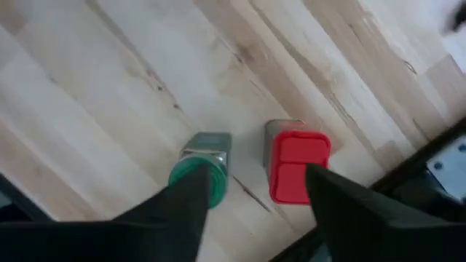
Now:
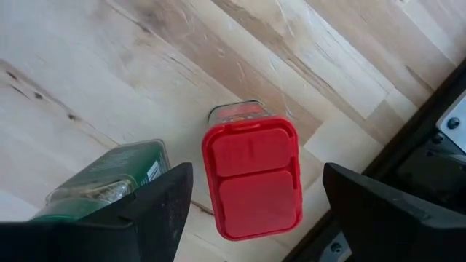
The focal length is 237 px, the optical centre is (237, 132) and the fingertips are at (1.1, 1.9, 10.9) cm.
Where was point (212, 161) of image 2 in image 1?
[279, 151]
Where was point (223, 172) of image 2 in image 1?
[284, 159]
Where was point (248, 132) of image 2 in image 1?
[304, 138]
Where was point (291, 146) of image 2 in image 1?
[326, 153]
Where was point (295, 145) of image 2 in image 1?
[328, 153]
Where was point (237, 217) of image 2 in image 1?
[285, 188]
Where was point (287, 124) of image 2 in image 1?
[327, 139]
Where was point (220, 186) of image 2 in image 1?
[280, 167]
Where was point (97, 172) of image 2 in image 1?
[203, 144]
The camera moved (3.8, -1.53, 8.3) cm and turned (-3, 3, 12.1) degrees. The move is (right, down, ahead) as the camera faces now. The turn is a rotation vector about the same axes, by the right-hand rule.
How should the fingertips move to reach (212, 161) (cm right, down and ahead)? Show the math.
Match in image 1: (279, 151)
Lens distortion: small
With the camera's turn undone = (279, 151) rotated by (3, -3, -12.1) degrees = (268, 131)
Disparity in x = 268 - 212 = 56 px
Pixels from centre = 268 - 237 = 31 px
Depth = (focal length * move right - pixels from centre * move ahead) / disparity = (237 * 3.8 - 31 * 8.3) / 56 = (900.6 - 257.3) / 56 = 643.3 / 56 = 11.5 cm
Right of the camera = (x - centre x) * depth / focal length = (212 - 237) * 11.5 / 237 = -1.2 cm
Down from the camera = (y - centre y) * depth / focal length = (161 - 132) * 11.5 / 237 = 1.4 cm
From the fingertips = (right, down, depth) - fingertips = (-1.2, 1.4, 11.5) - (1.1, 1.9, 10.9) = (-2.3, -0.5, 0.6) cm
Would closing now pinch that exact spot? maybe
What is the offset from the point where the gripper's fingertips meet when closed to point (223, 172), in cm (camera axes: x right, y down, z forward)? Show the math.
Match in image 1: (284, 159)
Lens distortion: small
With the camera's turn undone = (284, 159) rotated by (3, -3, -12.1) degrees = (274, 137)
Disparity in x = 274 - 223 = 51 px
Pixels from centre = 274 - 237 = 37 px
Depth = (focal length * move right - pixels from centre * move ahead) / disparity = (237 * 3.8 - 37 * 8.3) / 51 = (900.6 - 307.1) / 51 = 593.5 / 51 = 11.6 cm
Right of the camera = (x - centre x) * depth / focal length = (223 - 237) * 11.6 / 237 = -0.7 cm
Down from the camera = (y - centre y) * depth / focal length = (172 - 132) * 11.6 / 237 = 2.0 cm
From the fingertips = (right, down, depth) - fingertips = (-0.7, 2.0, 11.6) - (1.1, 1.9, 10.9) = (-1.8, 0.1, 0.7) cm
Would closing now pinch that exact spot? maybe
